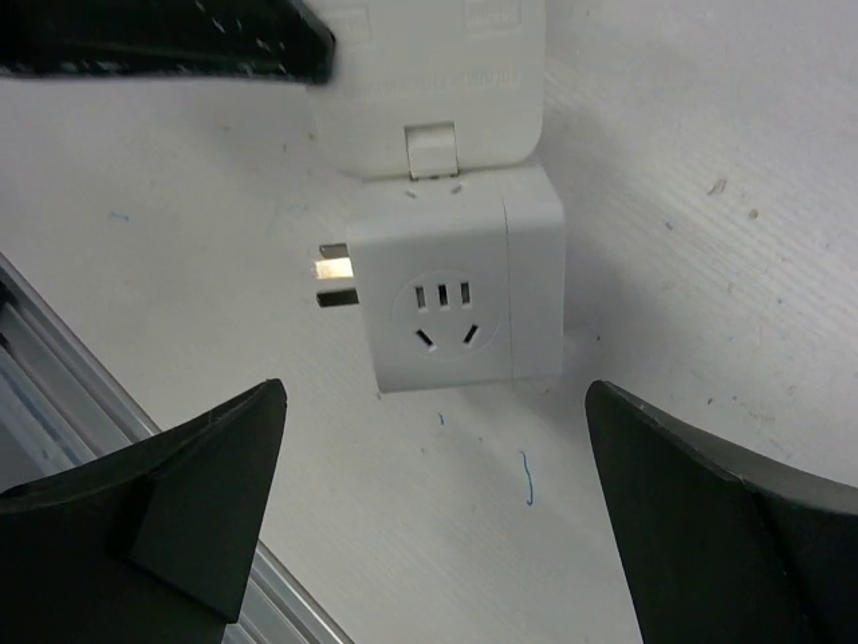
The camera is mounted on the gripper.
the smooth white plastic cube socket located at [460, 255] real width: 6 centimeters
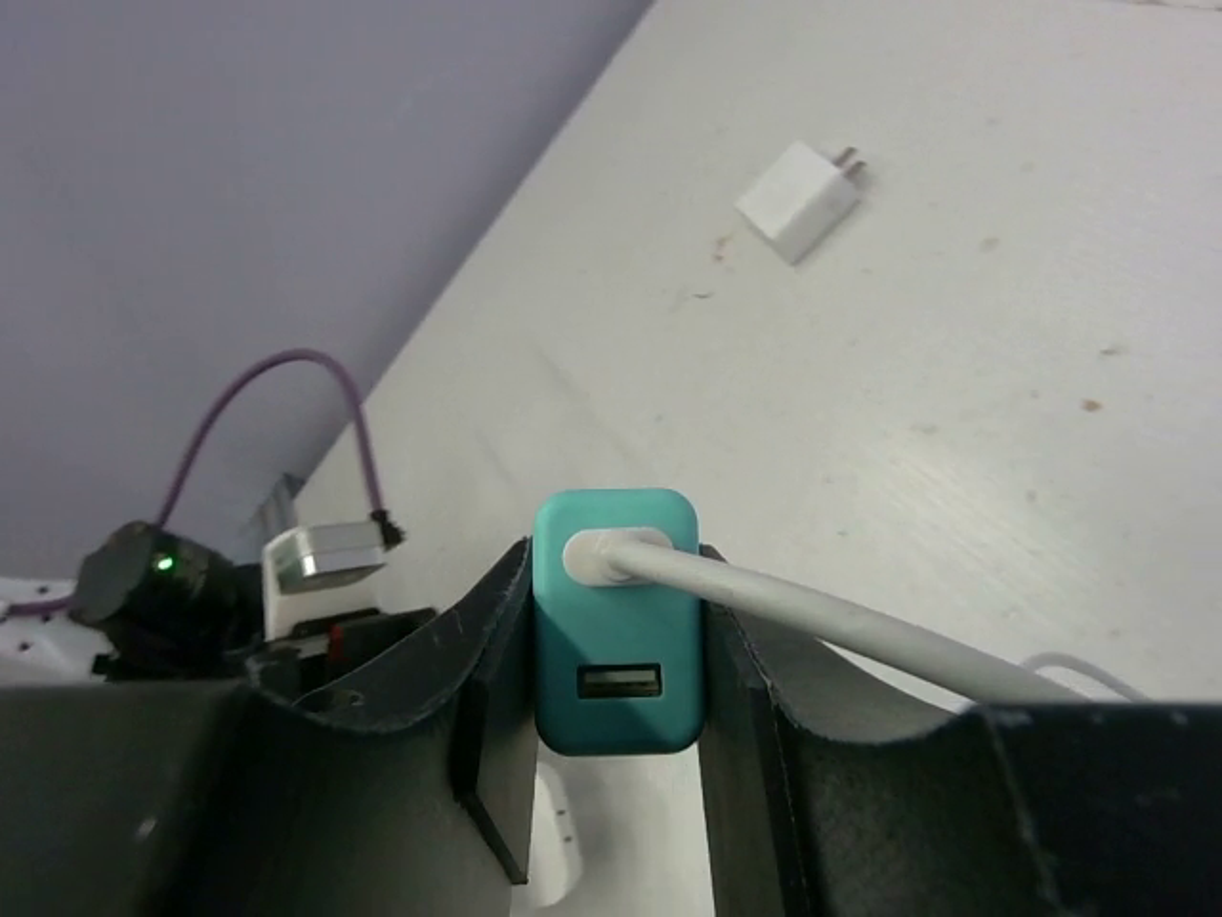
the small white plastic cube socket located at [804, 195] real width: 7 centimeters
